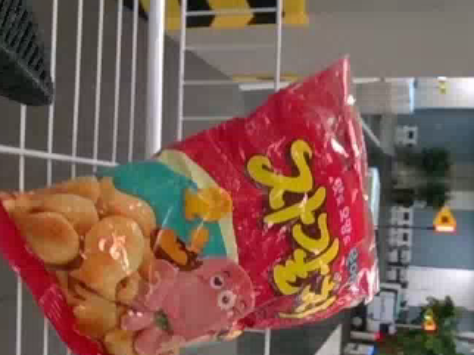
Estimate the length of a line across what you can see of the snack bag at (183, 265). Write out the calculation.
Actual size: about 20.7 cm
Opposite edges: (49, 318), (364, 195)
Size in the image = sqrt((364 - 49)^2 + (318 - 195)^2) = 338 px
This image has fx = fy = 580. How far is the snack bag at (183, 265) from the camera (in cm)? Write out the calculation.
Depth = focal length * actual size / size in the image = 580 * 20.7 / 338 = 35.5 cm
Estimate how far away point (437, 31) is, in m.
1.558
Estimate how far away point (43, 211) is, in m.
0.297
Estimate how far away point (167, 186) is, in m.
0.316
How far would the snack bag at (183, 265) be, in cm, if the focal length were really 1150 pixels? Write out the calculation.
Depth = focal length * actual size / size in the image = 1150 * 20.7 / 338 = 70.4 cm
